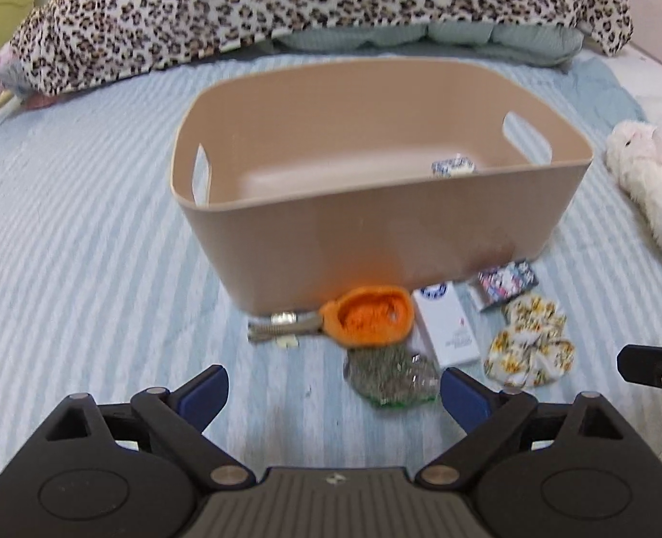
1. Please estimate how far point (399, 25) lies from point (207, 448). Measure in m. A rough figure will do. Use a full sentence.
Measured in 3D, the distance from point (399, 25) to point (207, 448) is 0.71 m.
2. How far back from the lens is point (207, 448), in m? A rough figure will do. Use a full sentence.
Point (207, 448) has a depth from the camera of 0.07 m.
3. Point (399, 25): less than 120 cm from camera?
yes
